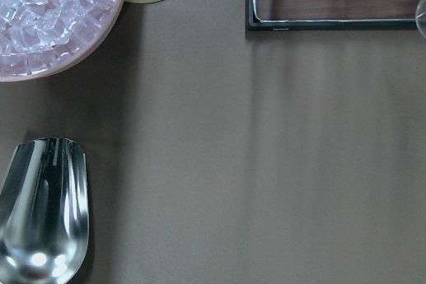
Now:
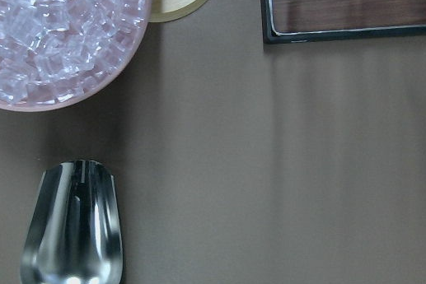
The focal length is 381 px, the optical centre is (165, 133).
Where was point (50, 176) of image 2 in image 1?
[22, 151]
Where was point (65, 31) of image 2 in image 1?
[44, 5]
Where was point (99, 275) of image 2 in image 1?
[66, 252]
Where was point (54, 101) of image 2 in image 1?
[27, 74]
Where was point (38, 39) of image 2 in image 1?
[14, 10]
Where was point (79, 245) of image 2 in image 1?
[48, 222]
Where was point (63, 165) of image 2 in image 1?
[35, 141]
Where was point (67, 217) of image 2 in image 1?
[38, 193]
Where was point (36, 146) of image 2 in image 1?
[12, 122]
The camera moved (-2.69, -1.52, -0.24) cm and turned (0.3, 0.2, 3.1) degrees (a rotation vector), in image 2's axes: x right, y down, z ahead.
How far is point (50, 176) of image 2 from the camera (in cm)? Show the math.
Match in image 1: (22, 151)
Lens distortion: small
With the camera's turn undone = (22, 151) rotated by (-0.3, -0.2, -3.1) degrees = (22, 161)
Shift in x = 22 - 50 = -28 px
Pixels from centre = 22 - 165 = -143 px
Depth = (focal length * move right - pixels from centre * move ahead) / shift = (381 * (-2.69) - (-143) * (-0.24)) / (-28) = (-1024.89 - 34.32) / (-28) = -1059.21 / (-28) = 37.8 cm
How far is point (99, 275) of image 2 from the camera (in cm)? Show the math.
Match in image 1: (66, 252)
Lens distortion: small
With the camera's turn undone = (66, 252) rotated by (-0.3, -0.2, -3.1) degrees = (71, 260)
Shift in x = 71 - 99 = -28 px
Pixels from centre = 71 - 165 = -94 px
Depth = (focal length * move right - pixels from centre * move ahead) / shift = (381 * (-2.69) - (-94) * (-0.24)) / (-28) = (-1024.89 - 22.56) / (-28) = -1047.45 / (-28) = 37.4 cm
